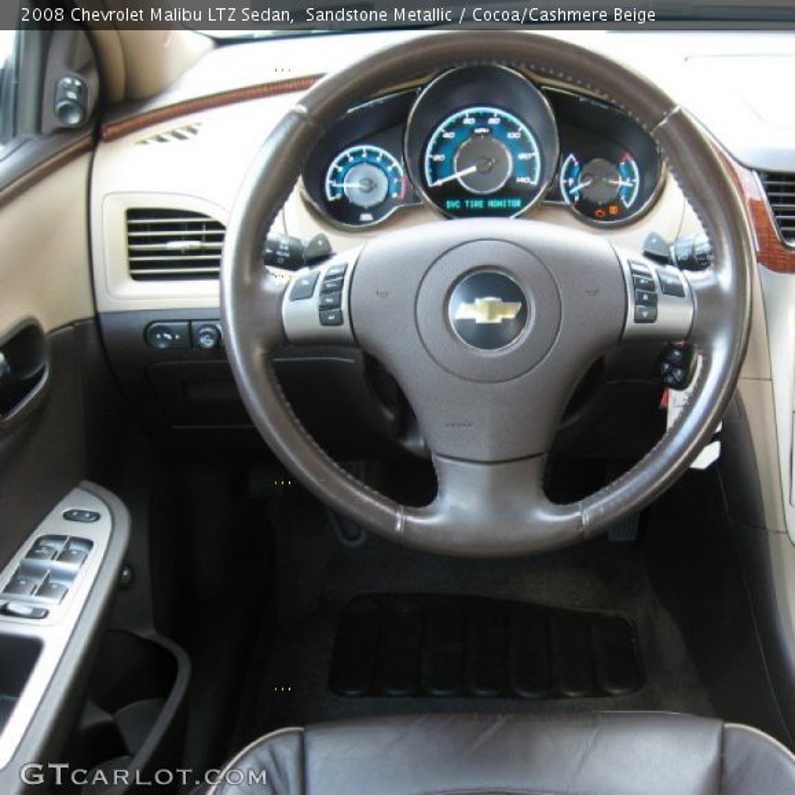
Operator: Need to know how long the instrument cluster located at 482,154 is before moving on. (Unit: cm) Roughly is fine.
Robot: 30 centimetres.
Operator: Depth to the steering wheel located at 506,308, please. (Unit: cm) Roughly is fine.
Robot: 119 centimetres.
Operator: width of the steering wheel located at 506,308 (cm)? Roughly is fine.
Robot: 39 centimetres.
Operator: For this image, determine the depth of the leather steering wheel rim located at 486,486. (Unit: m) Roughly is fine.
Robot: 1.19 metres.
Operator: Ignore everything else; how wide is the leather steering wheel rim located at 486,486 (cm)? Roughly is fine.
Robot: 39 centimetres.
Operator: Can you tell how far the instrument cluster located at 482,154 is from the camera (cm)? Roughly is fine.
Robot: 135 centimetres.
